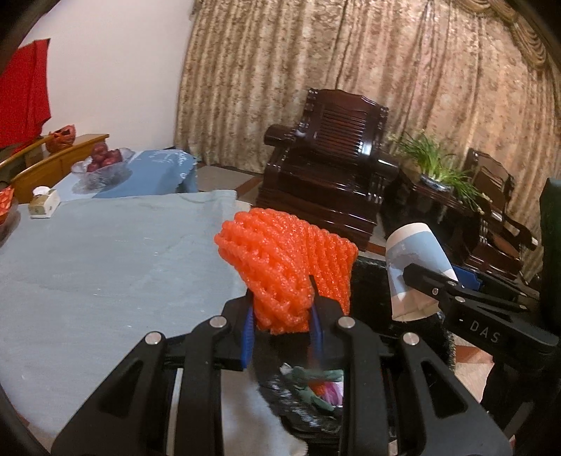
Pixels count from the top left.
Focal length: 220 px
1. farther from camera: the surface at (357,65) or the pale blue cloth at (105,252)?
The surface at (357,65).
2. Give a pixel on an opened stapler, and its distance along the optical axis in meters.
Not in frame.
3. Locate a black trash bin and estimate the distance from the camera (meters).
(367,281), 0.39 m
